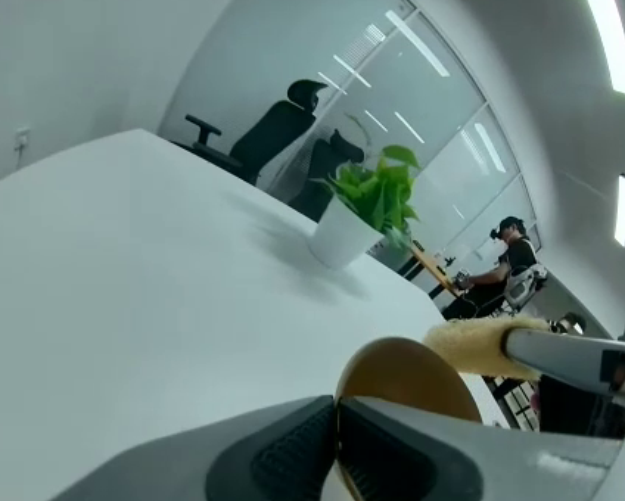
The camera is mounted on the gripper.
<question>Which is nearer to the camera, would you say: pixel <204, 404> or pixel <513, 204>?</question>
<answer>Pixel <204, 404> is closer.</answer>
<question>In this photo, does pixel <401, 349> lie less than 20 cm from the point the shot was taken from? Answer yes or no.</question>
<answer>Yes.</answer>
<question>Report the depth value at pixel <255, 232>. Round it.</question>
<answer>30 cm, roughly.</answer>
<question>How far off is pixel <513, 204> from pixel <215, 179>? Round it.</question>
<answer>They're about 345 cm apart.</answer>
<question>Pixel <302, 255> is how far from the camera? Round it.</question>
<answer>Its depth is about 33 cm.</answer>
<question>From pixel <255, 232>, how far is pixel <204, 404>? Round it.</question>
<answer>approx 23 cm</answer>
<question>What's the range from the camera to pixel <215, 179>? Round it.</question>
<answer>About 36 cm.</answer>
